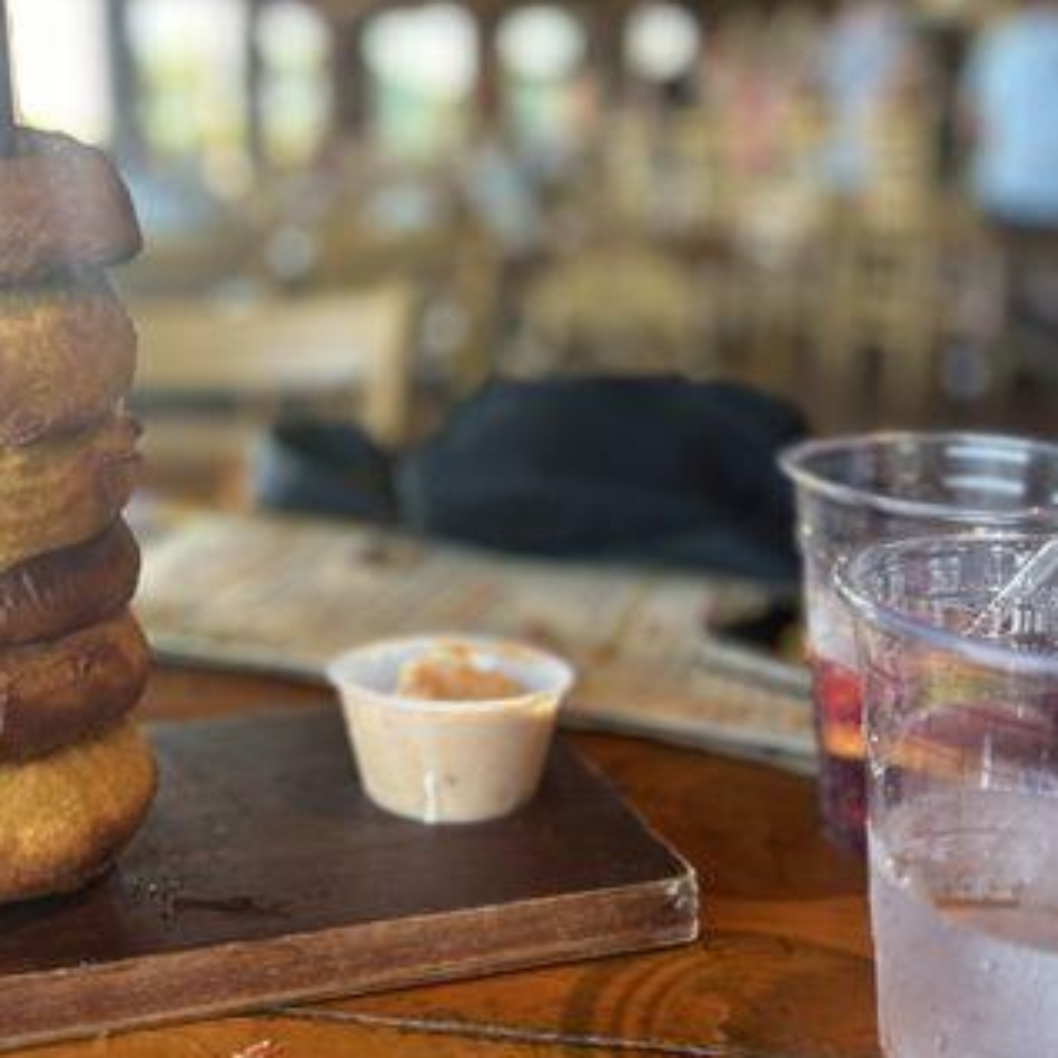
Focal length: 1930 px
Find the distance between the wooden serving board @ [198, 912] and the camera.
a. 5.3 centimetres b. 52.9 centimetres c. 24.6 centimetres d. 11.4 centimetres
b
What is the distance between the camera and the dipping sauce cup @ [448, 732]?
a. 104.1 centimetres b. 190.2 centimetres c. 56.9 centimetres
c
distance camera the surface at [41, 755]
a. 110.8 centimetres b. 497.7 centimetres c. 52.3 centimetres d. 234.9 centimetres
c
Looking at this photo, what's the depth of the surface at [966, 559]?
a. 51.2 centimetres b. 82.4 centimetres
a
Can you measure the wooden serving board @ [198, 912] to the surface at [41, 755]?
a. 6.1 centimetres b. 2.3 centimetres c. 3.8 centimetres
a
